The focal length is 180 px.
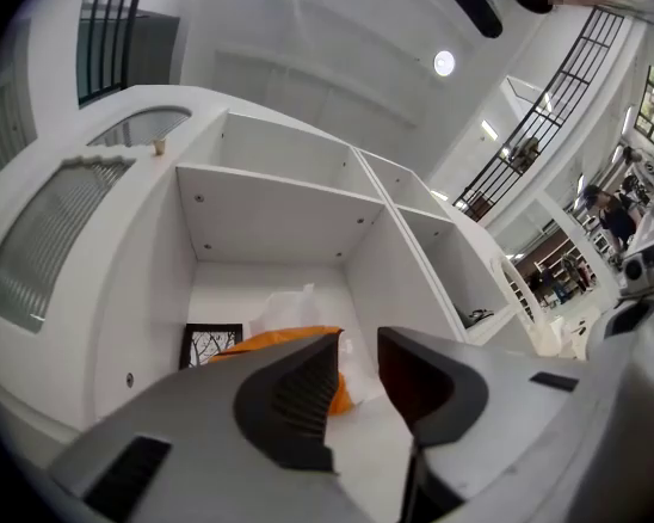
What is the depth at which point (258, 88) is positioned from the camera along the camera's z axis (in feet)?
6.319

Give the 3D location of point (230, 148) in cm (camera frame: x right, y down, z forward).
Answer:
(-28.2, -31.4, 43.1)

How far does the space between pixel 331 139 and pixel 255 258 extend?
0.409 meters

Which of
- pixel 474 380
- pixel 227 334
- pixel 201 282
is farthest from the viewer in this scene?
pixel 201 282

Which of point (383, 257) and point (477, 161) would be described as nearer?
point (383, 257)

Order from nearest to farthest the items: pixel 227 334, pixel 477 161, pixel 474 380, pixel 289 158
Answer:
pixel 474 380
pixel 227 334
pixel 289 158
pixel 477 161

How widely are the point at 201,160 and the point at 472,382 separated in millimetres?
451

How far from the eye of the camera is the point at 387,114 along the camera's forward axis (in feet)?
7.887

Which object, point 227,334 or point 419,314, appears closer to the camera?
point 419,314

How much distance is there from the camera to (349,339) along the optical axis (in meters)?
0.397

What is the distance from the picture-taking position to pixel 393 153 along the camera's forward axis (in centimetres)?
303.6

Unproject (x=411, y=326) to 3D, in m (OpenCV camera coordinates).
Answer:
(0.144, 0.116, 0.286)

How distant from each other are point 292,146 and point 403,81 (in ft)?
10.528

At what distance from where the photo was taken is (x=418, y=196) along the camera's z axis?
22.78 inches

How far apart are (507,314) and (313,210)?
48.6cm

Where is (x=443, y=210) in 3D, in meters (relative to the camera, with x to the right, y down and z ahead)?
(0.367, -0.158, 0.486)

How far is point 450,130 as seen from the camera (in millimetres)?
2516

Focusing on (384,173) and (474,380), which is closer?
(474,380)

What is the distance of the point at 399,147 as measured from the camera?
2941 mm

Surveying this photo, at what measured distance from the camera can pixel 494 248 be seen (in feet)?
4.126

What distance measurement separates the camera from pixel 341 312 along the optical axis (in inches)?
17.09

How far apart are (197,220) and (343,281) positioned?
0.367m

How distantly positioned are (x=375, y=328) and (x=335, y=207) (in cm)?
27.2
